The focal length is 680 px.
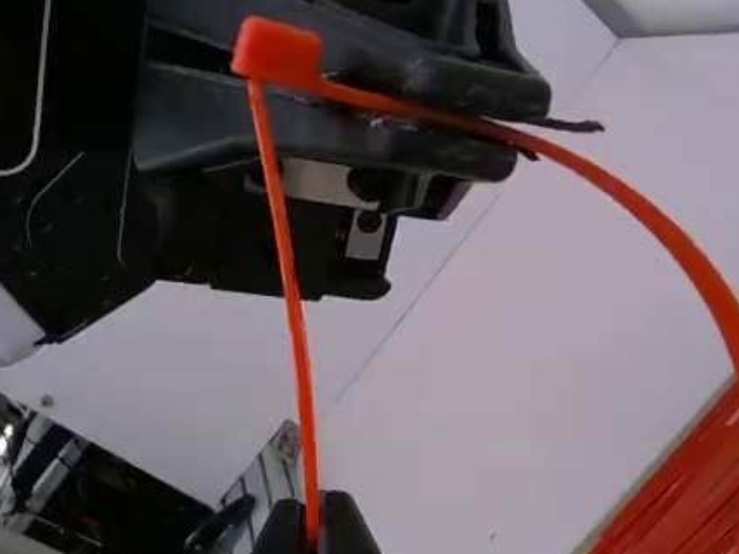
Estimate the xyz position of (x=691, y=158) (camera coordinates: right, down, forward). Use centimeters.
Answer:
(28.3, -10.5, 62.4)

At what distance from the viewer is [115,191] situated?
0.202m

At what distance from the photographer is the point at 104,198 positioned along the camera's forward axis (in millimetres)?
202

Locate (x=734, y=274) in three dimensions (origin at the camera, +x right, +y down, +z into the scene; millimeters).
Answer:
(265, -2, 515)

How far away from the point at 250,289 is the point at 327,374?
707mm

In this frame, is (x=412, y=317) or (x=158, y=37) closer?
(x=158, y=37)

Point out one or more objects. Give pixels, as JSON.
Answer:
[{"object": "strap", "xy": [724, 328]}]

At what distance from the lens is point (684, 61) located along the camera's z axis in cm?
71.5

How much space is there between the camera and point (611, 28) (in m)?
0.838

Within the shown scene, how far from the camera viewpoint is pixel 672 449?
0.466 meters

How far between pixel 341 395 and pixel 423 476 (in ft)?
0.773

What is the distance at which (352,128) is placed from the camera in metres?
0.075

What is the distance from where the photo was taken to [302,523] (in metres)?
0.081

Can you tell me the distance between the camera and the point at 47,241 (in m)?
0.205

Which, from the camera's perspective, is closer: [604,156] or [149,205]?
[149,205]

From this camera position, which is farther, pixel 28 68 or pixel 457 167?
pixel 28 68

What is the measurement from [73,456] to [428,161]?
1822 millimetres

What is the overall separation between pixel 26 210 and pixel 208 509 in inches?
30.16
